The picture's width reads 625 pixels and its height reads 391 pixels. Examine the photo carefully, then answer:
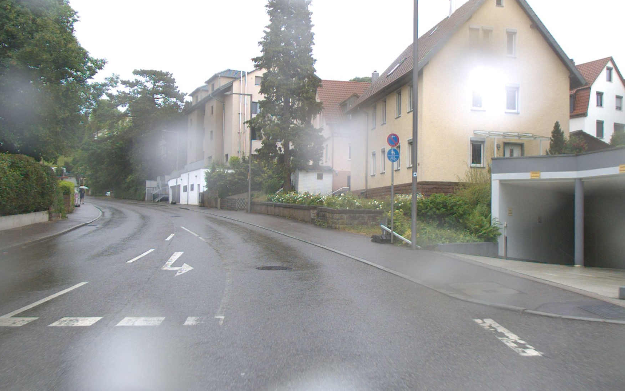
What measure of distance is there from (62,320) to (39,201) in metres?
18.3

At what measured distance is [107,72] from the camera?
108 feet

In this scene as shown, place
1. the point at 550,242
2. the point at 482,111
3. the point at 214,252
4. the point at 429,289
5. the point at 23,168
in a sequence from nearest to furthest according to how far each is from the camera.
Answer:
1. the point at 429,289
2. the point at 214,252
3. the point at 23,168
4. the point at 550,242
5. the point at 482,111

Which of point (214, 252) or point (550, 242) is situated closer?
point (214, 252)

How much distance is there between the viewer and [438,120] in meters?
29.9

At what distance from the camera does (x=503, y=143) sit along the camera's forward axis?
3067 cm

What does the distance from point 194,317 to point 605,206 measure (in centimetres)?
2585

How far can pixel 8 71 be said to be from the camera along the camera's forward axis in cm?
2320

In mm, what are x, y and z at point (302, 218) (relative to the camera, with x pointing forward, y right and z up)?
(30079, -500, -1119)

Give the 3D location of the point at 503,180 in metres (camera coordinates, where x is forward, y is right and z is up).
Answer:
(18.62, 6.16, 0.45)

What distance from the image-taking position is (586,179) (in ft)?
55.6

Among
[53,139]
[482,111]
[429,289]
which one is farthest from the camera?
[482,111]

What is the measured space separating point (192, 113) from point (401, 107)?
4900 cm

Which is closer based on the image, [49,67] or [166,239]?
[166,239]

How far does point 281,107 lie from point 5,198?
76.7 ft

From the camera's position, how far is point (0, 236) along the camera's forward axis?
762 inches

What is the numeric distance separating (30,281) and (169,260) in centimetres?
384

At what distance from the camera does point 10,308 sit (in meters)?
8.11

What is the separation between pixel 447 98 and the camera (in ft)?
98.6

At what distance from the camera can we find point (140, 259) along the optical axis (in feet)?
47.4

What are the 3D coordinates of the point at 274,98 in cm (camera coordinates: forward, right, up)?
(3974, -258, 638)

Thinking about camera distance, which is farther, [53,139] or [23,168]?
[53,139]

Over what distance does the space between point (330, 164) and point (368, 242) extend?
30888 mm
